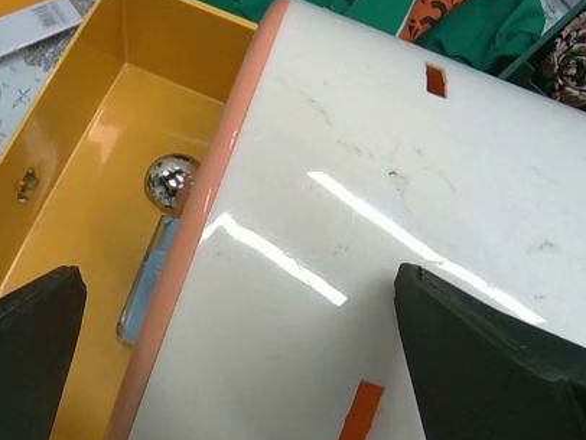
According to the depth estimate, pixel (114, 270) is 288 mm from the camera.
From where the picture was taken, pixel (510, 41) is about 453 mm away.
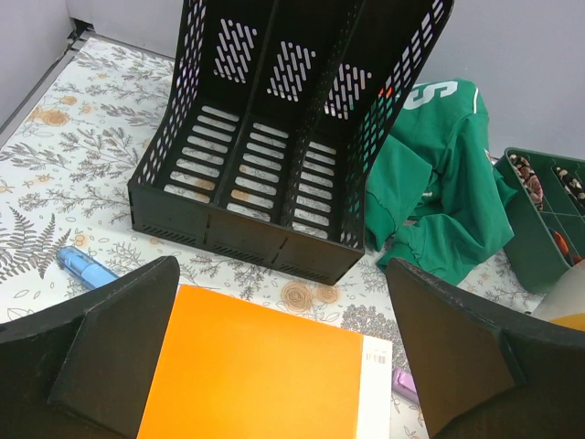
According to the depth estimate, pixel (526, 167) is 594 mm from the camera.
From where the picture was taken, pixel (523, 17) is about 516 mm away.
